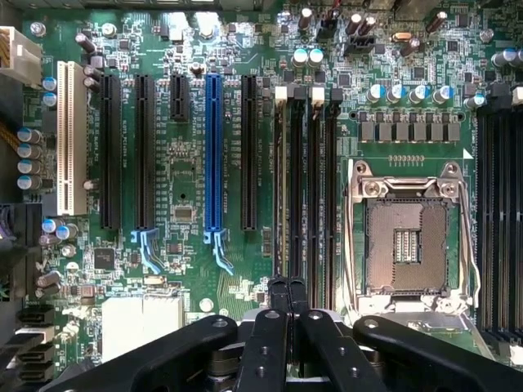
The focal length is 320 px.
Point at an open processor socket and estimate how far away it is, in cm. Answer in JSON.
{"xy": [405, 245], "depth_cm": 19.4}
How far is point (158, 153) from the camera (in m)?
0.19
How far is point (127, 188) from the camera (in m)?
0.19
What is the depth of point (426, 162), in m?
0.20
